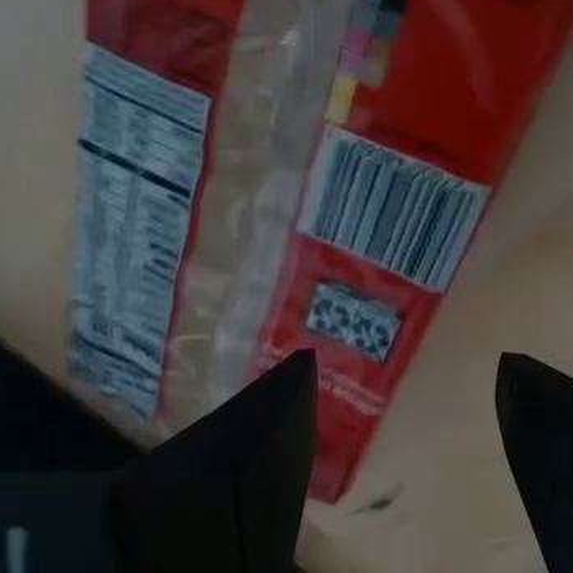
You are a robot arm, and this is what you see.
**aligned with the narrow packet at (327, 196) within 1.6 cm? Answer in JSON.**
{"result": false}

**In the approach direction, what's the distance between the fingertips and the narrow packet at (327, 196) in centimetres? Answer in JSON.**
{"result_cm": 1.9}

